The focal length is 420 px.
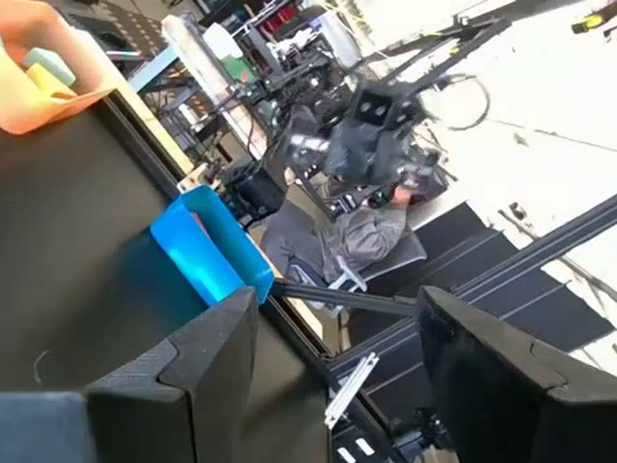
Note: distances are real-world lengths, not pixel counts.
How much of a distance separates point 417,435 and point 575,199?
11.850ft

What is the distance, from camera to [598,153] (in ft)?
11.343

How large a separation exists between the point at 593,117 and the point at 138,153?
12.294 ft

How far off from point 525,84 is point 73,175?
13.484 ft

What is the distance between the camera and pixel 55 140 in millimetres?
497

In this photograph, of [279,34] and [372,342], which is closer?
[372,342]

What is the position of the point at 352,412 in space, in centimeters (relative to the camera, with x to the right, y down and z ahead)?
(8.6, 35.3, 80.9)

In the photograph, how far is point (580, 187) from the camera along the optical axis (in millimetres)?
3645

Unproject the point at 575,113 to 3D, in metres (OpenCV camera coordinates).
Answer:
(2.209, -0.975, 3.456)

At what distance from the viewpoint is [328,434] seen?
66.8 cm

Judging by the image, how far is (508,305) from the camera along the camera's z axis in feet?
9.795

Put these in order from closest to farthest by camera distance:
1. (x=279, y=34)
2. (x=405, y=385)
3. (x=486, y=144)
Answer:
(x=405, y=385)
(x=279, y=34)
(x=486, y=144)

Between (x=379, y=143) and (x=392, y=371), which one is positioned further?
(x=392, y=371)

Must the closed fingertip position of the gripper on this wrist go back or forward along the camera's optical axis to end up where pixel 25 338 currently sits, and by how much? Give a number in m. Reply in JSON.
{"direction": "forward", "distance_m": 0.209}

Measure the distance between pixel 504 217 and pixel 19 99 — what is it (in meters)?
4.335

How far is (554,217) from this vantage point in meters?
3.860

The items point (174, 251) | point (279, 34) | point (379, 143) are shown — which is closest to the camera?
point (379, 143)

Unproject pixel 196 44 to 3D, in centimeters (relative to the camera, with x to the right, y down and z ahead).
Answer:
(-44.9, -74.4, 165.0)

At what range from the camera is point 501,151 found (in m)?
4.113

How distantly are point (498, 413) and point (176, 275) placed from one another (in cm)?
52.7

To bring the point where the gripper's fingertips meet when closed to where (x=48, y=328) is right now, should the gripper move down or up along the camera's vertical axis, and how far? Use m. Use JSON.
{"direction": "down", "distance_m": 0.061}

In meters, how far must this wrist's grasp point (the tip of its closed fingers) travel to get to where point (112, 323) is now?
0.366

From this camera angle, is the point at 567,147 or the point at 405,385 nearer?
the point at 405,385

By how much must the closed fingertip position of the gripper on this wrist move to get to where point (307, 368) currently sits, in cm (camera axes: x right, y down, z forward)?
(-1.0, 22.5, 63.4)

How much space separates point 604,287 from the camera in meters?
3.728

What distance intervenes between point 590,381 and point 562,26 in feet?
12.825

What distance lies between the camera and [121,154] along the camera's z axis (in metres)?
0.613
